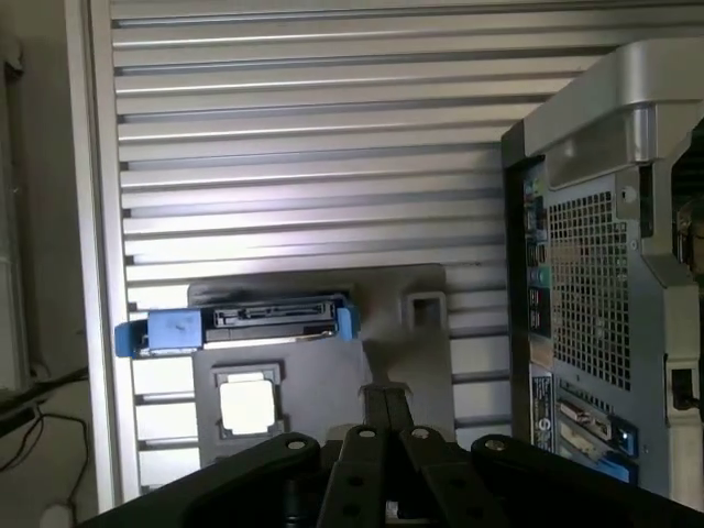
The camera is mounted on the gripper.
Operator: What is the true 3D distance from the point at (419, 285) to the point at (558, 107)? Measure in centimeters. Round it.
Robot: roughly 17cm
Operator: What is the true 3D distance from the point at (458, 176) to the point at (191, 242)? Measure in centimeters. Round it.
Robot: roughly 23cm
Operator: What is the true 3D distance from the point at (539, 68) to the point at (37, 85)? Measure in centimeters. Round it.
Robot: roughly 136cm
Operator: What distance is the point at (419, 285) from the camera at? Measure in centimeters. Round it.
Robot: roughly 37cm
Operator: Find the depth of the point at (470, 131). Measure in centimeters. Round it.
Robot: roughly 37cm
Operator: what is the distance from camera to the point at (539, 68) minus the distance to the point at (558, 107)
Measure in centimeters. Round it.
Robot: roughly 10cm
Operator: Looking at this photo, what's the depth of the point at (191, 242)? Measure in centimeters. Round it.
Robot: roughly 37cm
Operator: i need the depth for the point at (37, 85)
Measure in centimeters. Round it.
Robot: roughly 119cm
